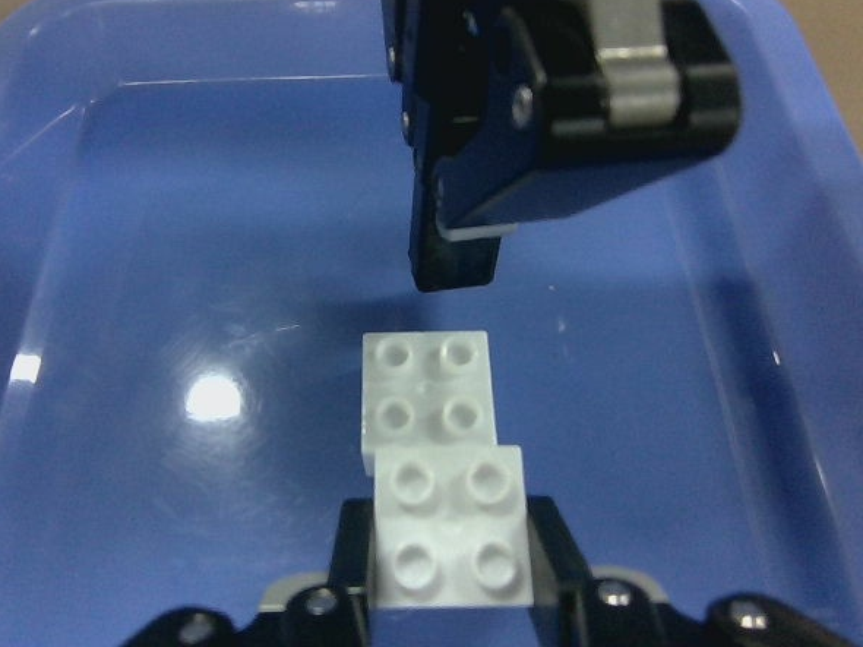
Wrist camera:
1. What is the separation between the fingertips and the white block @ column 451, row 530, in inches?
0.7 inches
